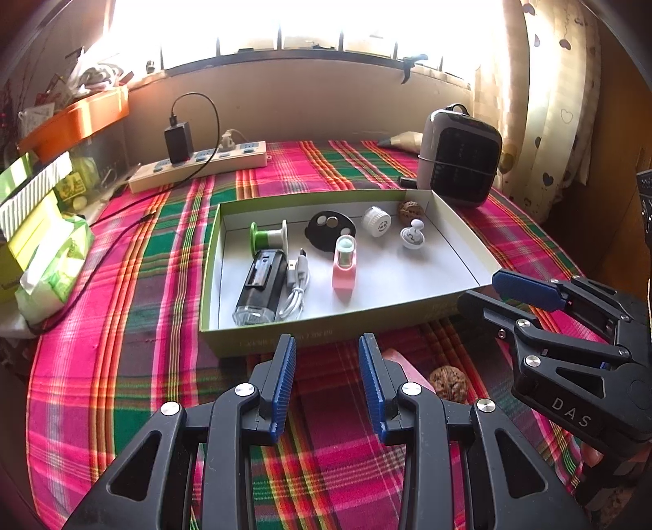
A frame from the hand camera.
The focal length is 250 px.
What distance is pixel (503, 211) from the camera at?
roughly 34.2 centimetres
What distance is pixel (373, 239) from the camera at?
roughly 24.8 centimetres
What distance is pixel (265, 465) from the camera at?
roughly 11.1 centimetres
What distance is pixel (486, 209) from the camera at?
roughly 33.5 centimetres
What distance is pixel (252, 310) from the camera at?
roughly 15.8 centimetres
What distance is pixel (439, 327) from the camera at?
roughly 18.2 centimetres
